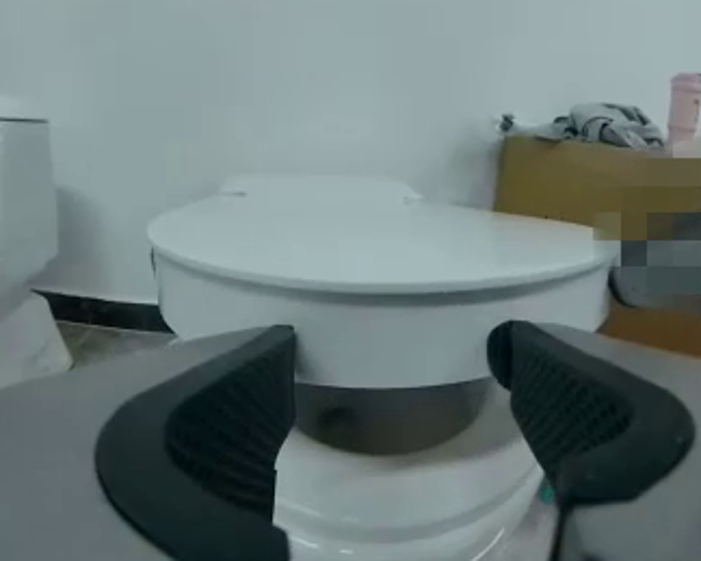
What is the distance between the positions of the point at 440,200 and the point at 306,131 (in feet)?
1.416

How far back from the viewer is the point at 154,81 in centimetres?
66.7

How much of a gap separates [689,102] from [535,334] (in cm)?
110.4

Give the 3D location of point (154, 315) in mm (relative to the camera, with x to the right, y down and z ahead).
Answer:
(-567, 125, 946)

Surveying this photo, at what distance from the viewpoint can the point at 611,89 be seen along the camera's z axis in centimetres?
80.2

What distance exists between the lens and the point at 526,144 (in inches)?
28.92

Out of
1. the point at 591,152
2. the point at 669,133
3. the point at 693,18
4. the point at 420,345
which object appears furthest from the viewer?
the point at 693,18

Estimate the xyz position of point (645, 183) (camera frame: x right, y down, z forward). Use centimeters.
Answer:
(51.9, -13.5, 41.9)

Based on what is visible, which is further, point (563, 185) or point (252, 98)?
point (252, 98)

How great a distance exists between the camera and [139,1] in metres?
0.562

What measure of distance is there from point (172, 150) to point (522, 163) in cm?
93.2

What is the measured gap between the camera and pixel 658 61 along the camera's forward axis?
76.5cm

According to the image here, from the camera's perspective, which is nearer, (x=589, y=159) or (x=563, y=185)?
(x=589, y=159)

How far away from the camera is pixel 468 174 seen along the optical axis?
88.3 cm

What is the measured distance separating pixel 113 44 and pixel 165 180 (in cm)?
37.8

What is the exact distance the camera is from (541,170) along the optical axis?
27.28 inches

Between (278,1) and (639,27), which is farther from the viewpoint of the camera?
(639,27)

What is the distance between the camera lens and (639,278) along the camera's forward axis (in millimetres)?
114

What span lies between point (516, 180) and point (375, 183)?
0.413m

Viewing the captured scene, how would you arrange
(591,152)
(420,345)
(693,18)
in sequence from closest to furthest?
(420,345) → (591,152) → (693,18)

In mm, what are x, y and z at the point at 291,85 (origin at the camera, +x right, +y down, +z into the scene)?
(-165, -468, 712)

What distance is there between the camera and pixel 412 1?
2.059 feet

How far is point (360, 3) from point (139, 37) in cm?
57.7
